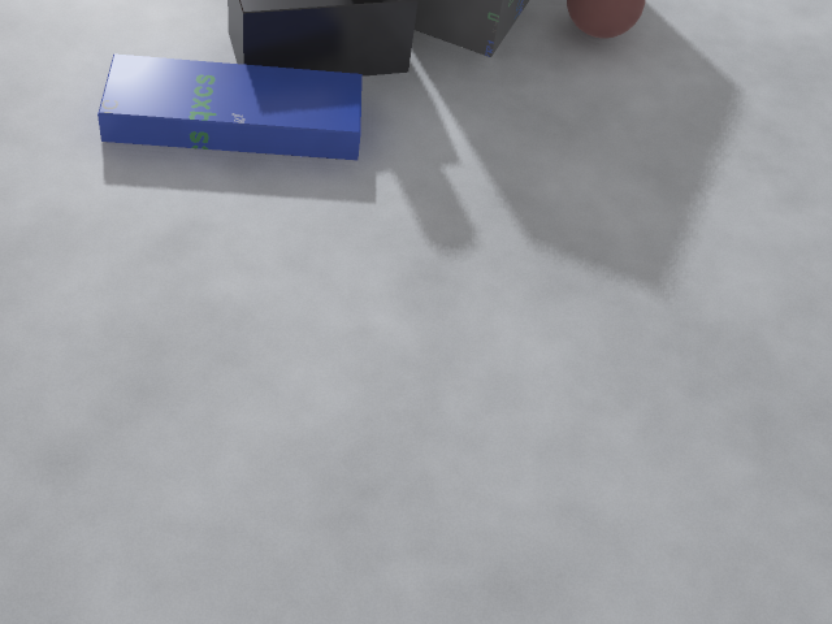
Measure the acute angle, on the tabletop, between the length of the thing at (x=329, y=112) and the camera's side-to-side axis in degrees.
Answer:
1
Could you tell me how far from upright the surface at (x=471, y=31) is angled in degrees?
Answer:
0
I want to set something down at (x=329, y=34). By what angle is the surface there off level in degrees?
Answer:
90
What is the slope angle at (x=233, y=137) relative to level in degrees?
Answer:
90
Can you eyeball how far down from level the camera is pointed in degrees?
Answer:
49
